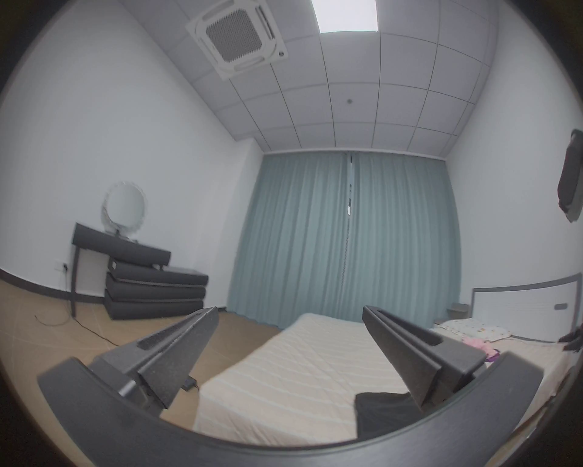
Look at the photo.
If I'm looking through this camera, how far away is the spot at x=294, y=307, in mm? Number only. 1993
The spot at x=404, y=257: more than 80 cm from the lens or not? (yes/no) Yes
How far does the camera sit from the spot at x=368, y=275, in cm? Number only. 182.2
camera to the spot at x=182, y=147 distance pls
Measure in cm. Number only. 167.0
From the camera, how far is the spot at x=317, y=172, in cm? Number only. 243.4
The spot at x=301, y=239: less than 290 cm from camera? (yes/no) Yes
